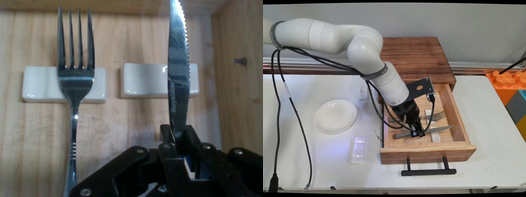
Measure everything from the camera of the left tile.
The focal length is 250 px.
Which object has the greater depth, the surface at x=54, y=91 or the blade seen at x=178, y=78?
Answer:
The surface at x=54, y=91
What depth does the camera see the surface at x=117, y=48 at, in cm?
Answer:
Roughly 25.2 cm
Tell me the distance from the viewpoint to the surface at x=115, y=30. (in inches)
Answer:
Roughly 10.1 in
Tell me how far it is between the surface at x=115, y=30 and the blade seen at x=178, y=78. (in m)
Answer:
Roughly 0.115 m
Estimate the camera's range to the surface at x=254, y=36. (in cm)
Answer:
Roughly 20.3 cm
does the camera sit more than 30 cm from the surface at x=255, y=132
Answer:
No
